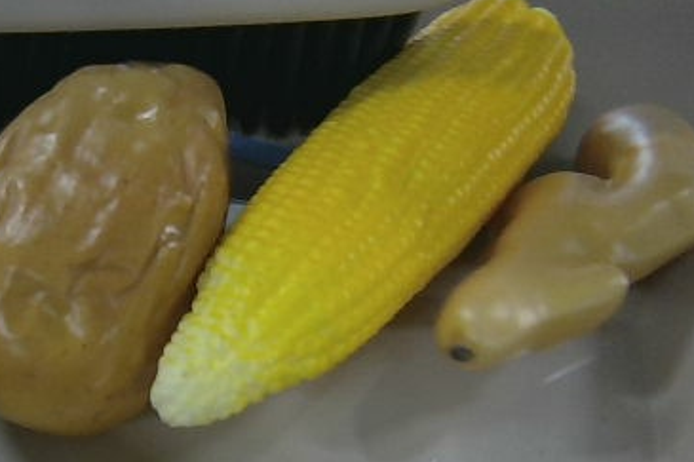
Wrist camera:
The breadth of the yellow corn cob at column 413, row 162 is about 4 centimetres.
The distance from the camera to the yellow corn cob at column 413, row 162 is 21 centimetres.
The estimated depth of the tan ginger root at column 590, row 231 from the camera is 23 centimetres.
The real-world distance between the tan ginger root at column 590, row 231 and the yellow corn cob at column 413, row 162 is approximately 5 centimetres.
